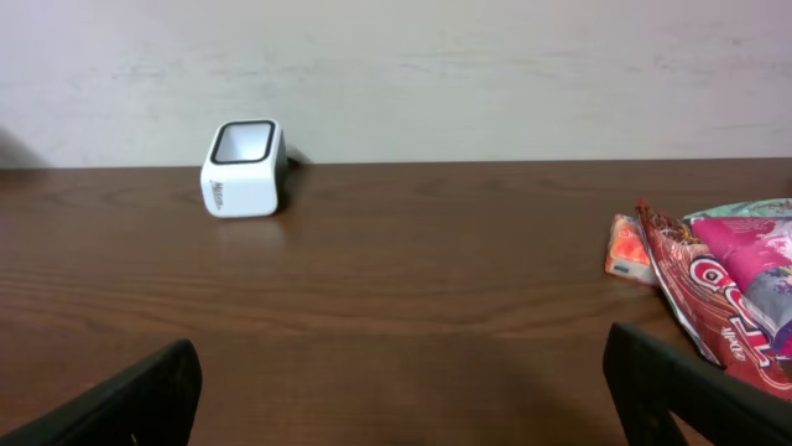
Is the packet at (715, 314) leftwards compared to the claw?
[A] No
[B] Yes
[A] No
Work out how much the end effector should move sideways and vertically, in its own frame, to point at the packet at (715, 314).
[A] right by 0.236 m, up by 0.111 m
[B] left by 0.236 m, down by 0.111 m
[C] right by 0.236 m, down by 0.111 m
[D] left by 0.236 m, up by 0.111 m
[C] right by 0.236 m, down by 0.111 m
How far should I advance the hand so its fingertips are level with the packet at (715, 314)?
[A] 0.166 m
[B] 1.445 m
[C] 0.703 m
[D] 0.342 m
[A] 0.166 m
